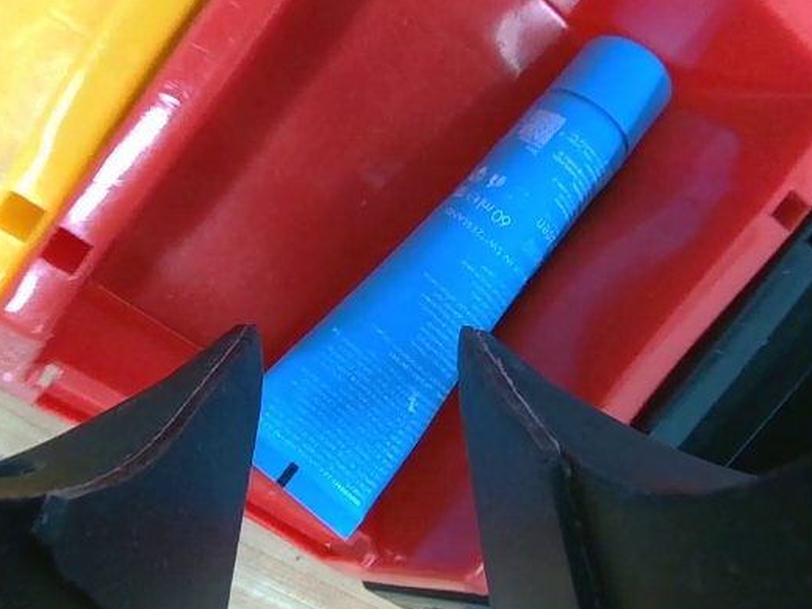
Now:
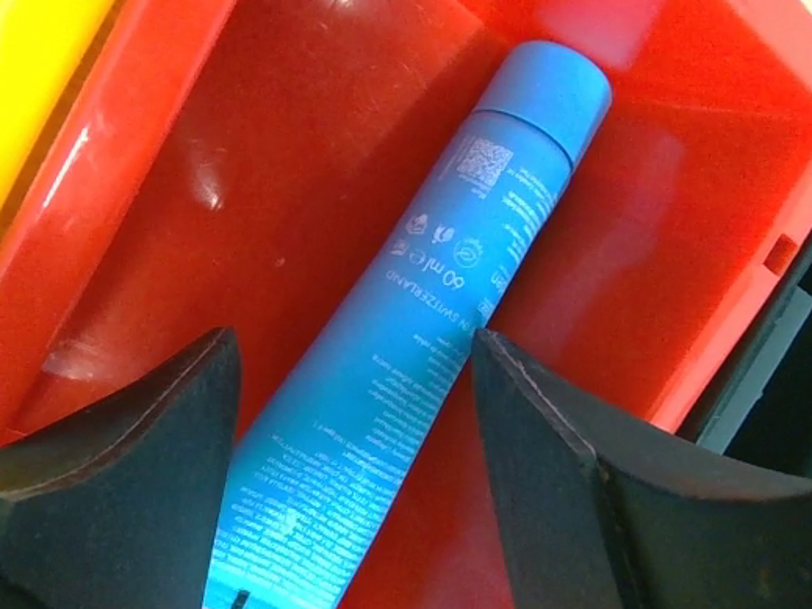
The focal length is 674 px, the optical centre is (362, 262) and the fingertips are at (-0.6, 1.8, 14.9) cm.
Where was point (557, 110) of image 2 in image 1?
[615, 91]
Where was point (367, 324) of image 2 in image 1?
[424, 249]
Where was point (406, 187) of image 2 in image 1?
[481, 149]
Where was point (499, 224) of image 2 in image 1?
[548, 177]
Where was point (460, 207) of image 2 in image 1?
[514, 160]
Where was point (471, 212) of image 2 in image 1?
[523, 164]
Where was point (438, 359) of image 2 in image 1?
[481, 285]
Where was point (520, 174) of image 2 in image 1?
[571, 137]
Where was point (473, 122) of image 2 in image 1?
[541, 98]
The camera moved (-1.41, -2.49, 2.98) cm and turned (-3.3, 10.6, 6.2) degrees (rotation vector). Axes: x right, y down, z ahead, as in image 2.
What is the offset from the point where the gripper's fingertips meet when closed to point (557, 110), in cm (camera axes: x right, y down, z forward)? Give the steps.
Match in image 1: (615, 91)
Lens distortion: small
Without the rotation = (615, 91) rotated by (3.3, -10.6, -6.2) degrees = (463, 39)
Disparity in x = 463 - 557 = -94 px
Pixels from centre = 463 - 362 = 101 px
Depth = (focal length · move right - pixels from centre · move ahead) / disparity = (674 · (-1.41) - 101 · 2.98) / (-94) = (-950.34 - 300.98) / (-94) = -1251.32 / (-94) = 13.3 cm
Right of the camera = (x - centre x) · depth / focal length = (557 - 362) · 13.3 / 674 = 3.8 cm
Down from the camera = (y - centre y) · depth / focal length = (110 - 262) · 13.3 / 674 = -3.0 cm
From the fingertips = (right, down, depth) - fingertips = (3.8, -3.0, 13.3) - (-0.6, 1.8, 14.9) = (4.4, -4.8, -1.6) cm
Between the fingers? no
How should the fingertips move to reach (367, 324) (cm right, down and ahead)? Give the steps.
Match in image 1: (424, 249)
Lens distortion: small
Without the rotation = (424, 249) rotated by (3.3, -10.6, -6.2) degrees = (295, 210)
Disparity in y = 210 - 324 = -114 px
Pixels from centre = 210 - 262 = -52 px
Depth = (focal length · move down - pixels from centre · move ahead) / disparity = (674 · (-2.49) - (-52) · 2.98) / (-114) = (-1678.26 - (-154.96)) / (-114) = -1523.3 / (-114) = 13.4 cm
Right of the camera = (x - centre x) · depth / focal length = (367 - 362) · 13.4 / 674 = 0.1 cm
Down from the camera = (y - centre y) · depth / focal length = (324 - 262) · 13.4 / 674 = 1.2 cm
From the fingertips = (right, down, depth) - fingertips = (0.1, 1.2, 13.4) - (-0.6, 1.8, 14.9) = (0.7, -0.6, -1.5) cm
Between the fingers? maybe
